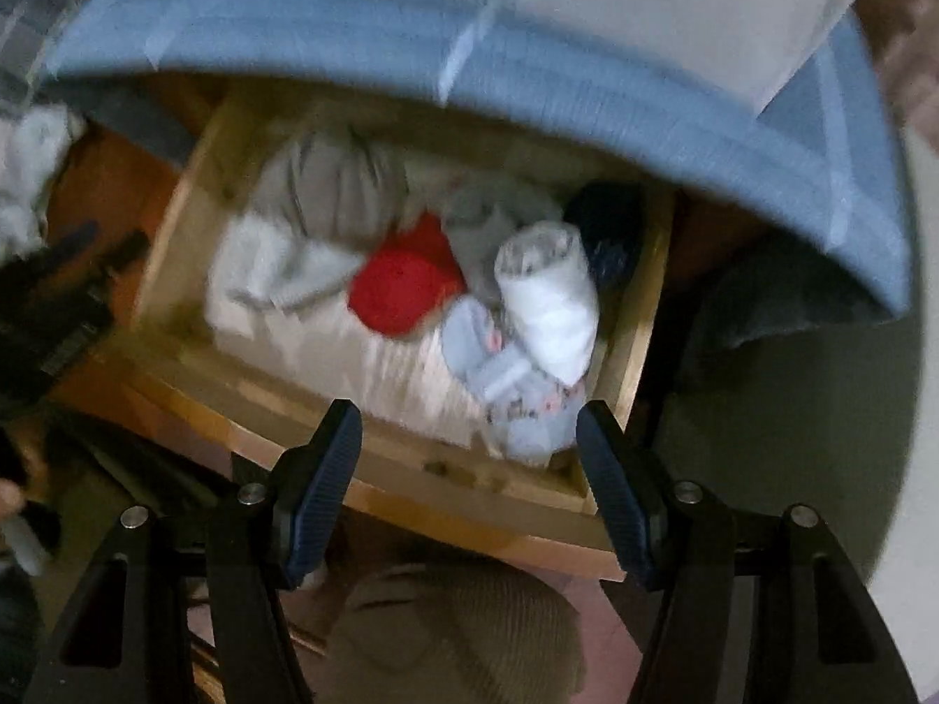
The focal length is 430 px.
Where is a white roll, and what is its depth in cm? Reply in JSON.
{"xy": [552, 297], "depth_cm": 26.2}
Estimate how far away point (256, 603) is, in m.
0.05
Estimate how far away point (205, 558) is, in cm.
5.9
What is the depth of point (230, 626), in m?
0.04
